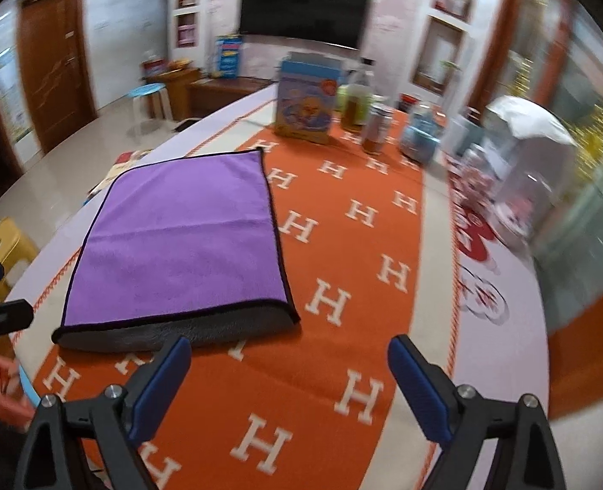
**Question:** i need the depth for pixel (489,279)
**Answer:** 0.367 metres

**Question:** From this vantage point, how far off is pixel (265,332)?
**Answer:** 0.250 metres

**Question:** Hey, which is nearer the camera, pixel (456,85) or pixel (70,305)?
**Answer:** Pixel (70,305)

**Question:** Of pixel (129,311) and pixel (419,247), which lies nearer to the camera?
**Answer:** Pixel (129,311)

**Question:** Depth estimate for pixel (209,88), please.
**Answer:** 1.911 metres

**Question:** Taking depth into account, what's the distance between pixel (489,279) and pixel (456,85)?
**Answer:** 1.844 metres

